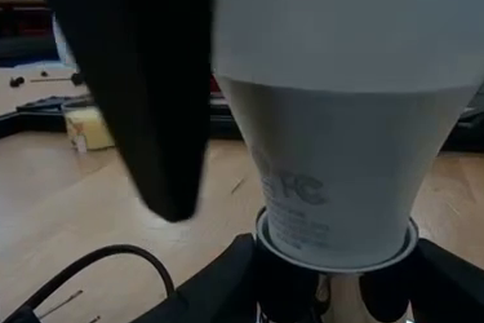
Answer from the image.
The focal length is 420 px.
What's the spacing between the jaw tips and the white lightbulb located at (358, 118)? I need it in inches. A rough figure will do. 2
